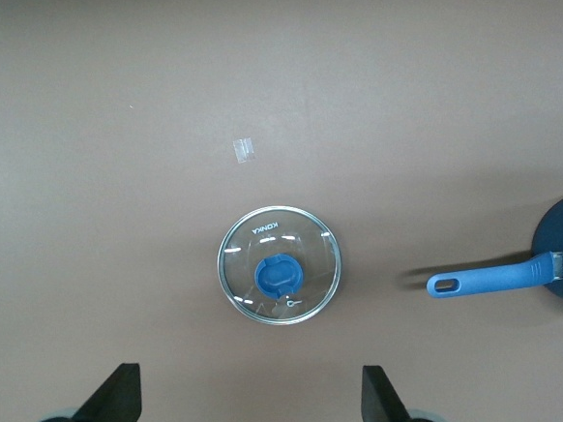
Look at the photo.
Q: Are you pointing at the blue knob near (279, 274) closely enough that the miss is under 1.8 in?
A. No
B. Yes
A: B. Yes
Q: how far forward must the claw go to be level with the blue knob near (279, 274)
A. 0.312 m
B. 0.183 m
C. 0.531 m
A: A. 0.312 m
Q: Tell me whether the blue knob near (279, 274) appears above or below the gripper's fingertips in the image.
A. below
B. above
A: B. above
